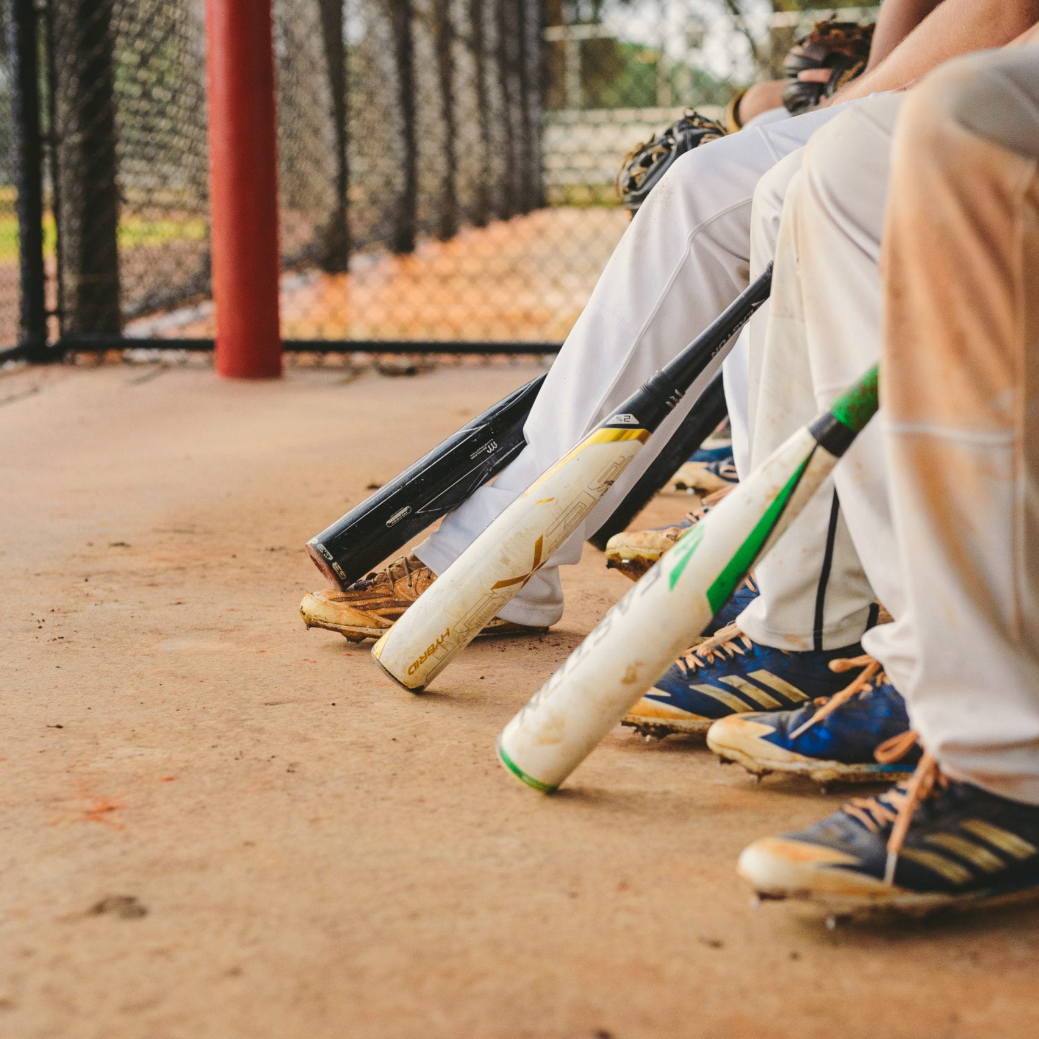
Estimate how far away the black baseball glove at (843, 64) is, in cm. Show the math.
Edges: (782, 91), (874, 25)
True size ≈ 23.5 cm
Size in pixels = sqrt((874 - 782)^2 + (91 - 25)^2) = 113 px
Focal length ≈ 1360 px
Depth = focal length * true size / size in pixels = 1360 * 23.5 / 113 = 282.8 cm
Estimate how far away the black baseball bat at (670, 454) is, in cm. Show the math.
Edges: (724, 390), (602, 550)
True size ≈ 33.5 cm
Size in pixels = sqrt((724 - 602)^2 + (550 - 390)^2) = 201 px
Depth = focal length * true size / size in pixels = 1360 * 33.5 / 201 = 226.7 cm
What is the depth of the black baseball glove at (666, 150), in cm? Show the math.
Edges: (624, 205), (720, 122)
True size ≈ 24.9 cm
Size in pixels = sqrt((720 - 624)^2 + (205 - 122)^2) = 127 px
Depth = focal length * true size / size in pixels = 1360 * 24.9 / 127 = 266.6 cm
